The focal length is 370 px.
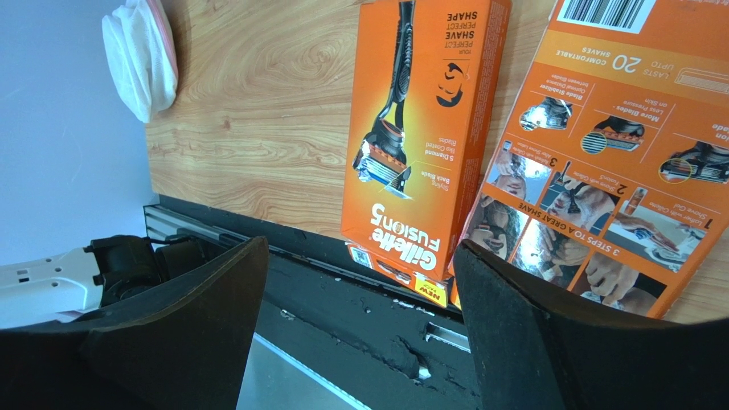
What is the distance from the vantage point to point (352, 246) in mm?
312

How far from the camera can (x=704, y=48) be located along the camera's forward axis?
0.459ft

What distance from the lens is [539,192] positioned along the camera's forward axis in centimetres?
19.0

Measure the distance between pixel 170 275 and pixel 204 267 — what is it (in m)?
0.460

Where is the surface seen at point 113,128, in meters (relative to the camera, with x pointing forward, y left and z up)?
(0.715, 0.485, 0.148)

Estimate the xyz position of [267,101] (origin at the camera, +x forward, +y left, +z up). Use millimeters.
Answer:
(399, 100, 112)

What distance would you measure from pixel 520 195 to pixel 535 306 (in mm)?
130

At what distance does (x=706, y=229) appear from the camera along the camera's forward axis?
147mm

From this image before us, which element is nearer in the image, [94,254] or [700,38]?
[700,38]

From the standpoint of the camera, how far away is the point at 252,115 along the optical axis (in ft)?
1.391

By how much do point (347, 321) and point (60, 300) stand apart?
33.6 cm

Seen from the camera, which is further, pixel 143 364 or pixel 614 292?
pixel 614 292

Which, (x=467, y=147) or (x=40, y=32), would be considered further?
(x=40, y=32)

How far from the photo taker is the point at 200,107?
1.708 feet

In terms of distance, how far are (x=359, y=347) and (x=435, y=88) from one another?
240 mm

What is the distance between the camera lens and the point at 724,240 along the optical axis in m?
0.162

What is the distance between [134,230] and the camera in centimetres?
77.4

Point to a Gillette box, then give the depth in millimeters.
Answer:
(419,128), 239 millimeters
